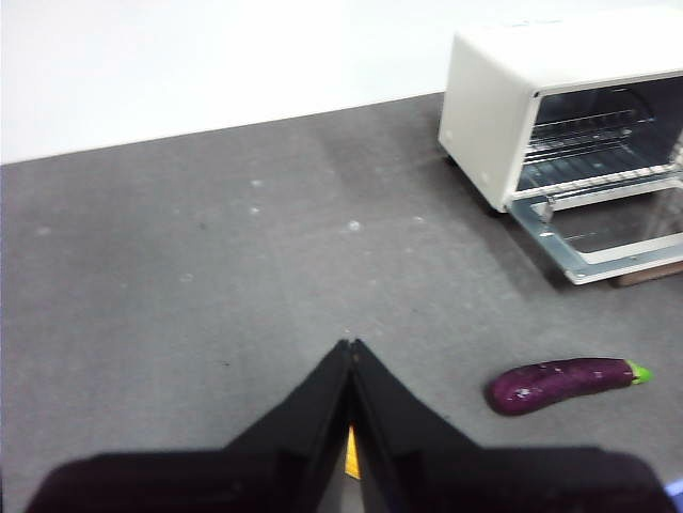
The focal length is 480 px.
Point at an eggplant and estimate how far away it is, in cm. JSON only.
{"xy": [564, 383], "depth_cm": 45.8}
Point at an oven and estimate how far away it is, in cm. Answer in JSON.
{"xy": [491, 106], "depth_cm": 62.2}
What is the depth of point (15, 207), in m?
0.708
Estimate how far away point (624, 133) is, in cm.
78.0
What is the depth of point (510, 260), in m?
0.625
